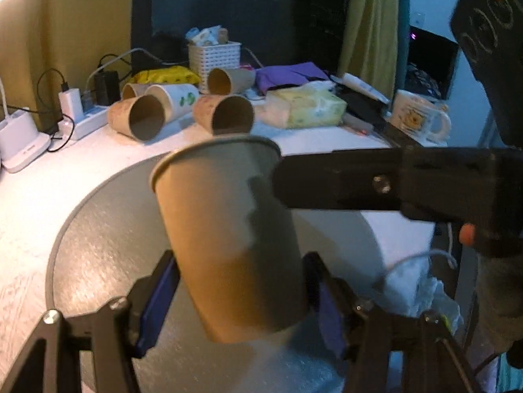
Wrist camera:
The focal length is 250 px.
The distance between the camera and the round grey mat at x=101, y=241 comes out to 8 inches.
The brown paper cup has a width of 2 inches.
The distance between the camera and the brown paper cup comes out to 4 inches.
